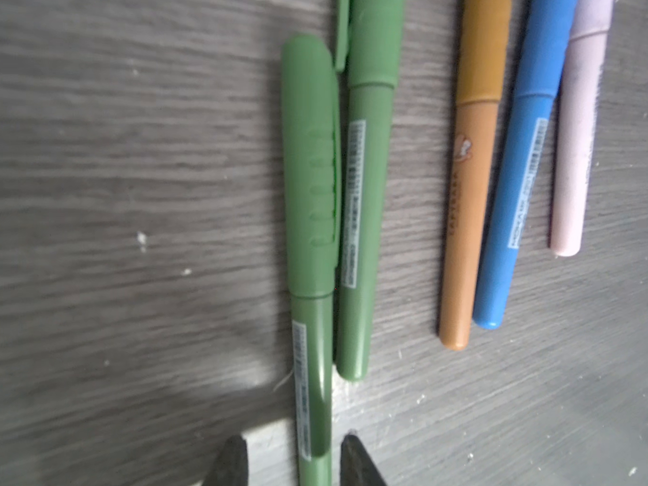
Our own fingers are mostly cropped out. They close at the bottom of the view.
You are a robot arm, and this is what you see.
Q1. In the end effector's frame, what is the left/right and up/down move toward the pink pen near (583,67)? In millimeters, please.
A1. The alignment correction needed for the pink pen near (583,67) in the gripper frame is 115 mm right and 99 mm up.

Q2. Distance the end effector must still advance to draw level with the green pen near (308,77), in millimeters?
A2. Roughly 24 mm ahead of the tips.

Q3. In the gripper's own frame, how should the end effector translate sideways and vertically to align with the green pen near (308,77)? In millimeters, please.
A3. Move the gripper 5 mm right and 93 mm up.

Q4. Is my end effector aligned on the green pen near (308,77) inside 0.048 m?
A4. No

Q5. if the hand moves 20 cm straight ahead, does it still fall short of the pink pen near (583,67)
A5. No

